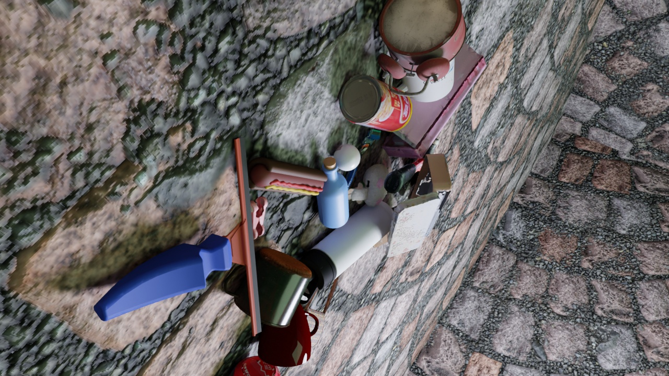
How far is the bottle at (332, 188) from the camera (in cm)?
71.9
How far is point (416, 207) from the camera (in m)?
0.807
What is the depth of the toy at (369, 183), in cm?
85.5
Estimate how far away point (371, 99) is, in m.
0.658
